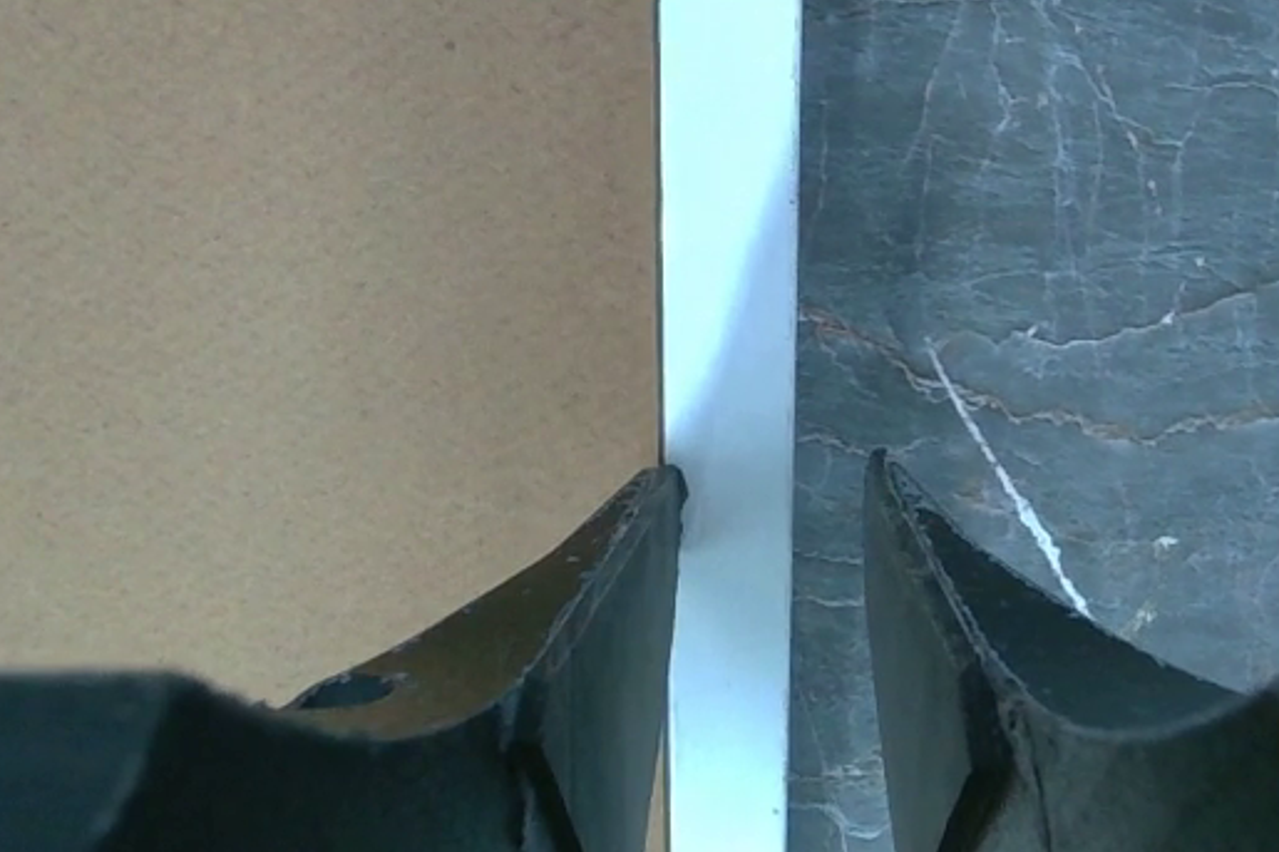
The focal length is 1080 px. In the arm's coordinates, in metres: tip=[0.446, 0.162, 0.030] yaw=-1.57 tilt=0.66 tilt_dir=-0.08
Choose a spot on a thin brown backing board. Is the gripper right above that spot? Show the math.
Thin brown backing board: pixel (189, 31)
Spot straight below the gripper: (759, 464)
Offset right in the picture ≈ -0.077 m
Offset up in the picture ≈ 0.061 m
Picture right, in the arm's axes = (cos(yaw), sin(yaw)) = (cos(-1.57), sin(-1.57)) = (0.001, -1.000)
Picture up, in the arm's axes = (-sin(yaw), cos(yaw)) = (1.000, 0.001)
Move = offset right × picture right + offset up × picture up = -0.077 × (0.001, -1.000) + 0.061 × (1.000, 0.001) = (0.061, 0.077) m
Goal = tip + move = (0.446, 0.162) + (0.061, 0.077) = (0.507, 0.239) m
Length of the move = √(0.061² + 0.077²) = 0.098 m
Lined up (within 0.02 m)? 0.098 ≥ 0.02, so no
